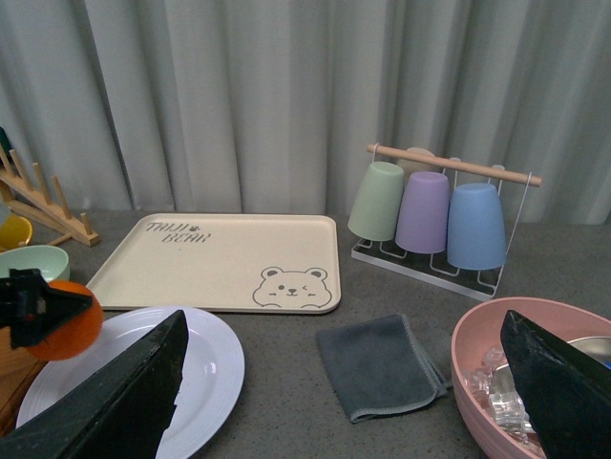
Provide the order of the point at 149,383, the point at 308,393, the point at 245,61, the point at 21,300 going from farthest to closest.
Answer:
the point at 245,61 → the point at 308,393 → the point at 21,300 → the point at 149,383

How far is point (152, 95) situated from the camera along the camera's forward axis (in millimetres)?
704

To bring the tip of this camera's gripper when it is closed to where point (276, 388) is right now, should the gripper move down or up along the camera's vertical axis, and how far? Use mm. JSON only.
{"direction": "down", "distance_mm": 152}

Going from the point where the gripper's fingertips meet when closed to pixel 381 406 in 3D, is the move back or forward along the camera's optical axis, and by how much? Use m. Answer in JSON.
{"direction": "forward", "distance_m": 0.300}

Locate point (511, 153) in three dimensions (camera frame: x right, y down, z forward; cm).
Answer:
(41.5, -16.3, 76.3)

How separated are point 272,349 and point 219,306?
111mm

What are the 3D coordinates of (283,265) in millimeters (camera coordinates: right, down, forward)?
(-39, 52, 641)

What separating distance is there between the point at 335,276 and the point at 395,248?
0.131 metres

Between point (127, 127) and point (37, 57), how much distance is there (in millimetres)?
176

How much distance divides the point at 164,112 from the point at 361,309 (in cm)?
51.6

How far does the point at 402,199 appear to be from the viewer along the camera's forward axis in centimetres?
58.5

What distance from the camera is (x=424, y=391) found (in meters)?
0.417

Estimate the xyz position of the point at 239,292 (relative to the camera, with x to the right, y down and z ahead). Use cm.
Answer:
(-10.2, 8.8, 58.2)

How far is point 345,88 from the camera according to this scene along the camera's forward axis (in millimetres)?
695

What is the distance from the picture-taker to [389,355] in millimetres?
463

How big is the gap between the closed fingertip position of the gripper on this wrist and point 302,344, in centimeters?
40.7

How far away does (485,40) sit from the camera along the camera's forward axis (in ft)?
2.146

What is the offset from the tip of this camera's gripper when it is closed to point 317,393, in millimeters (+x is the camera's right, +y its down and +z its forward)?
(5, 156, 325)

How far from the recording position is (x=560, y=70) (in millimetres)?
662

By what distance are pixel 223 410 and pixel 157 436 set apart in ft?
1.050

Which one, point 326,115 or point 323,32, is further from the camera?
point 326,115

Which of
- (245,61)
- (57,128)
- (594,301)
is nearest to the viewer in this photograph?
(594,301)

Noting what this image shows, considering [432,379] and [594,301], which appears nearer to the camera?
[432,379]

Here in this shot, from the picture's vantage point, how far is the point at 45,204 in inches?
28.56

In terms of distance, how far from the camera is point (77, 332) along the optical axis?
1.255ft

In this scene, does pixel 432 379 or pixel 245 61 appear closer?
pixel 432 379

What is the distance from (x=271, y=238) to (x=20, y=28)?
546mm
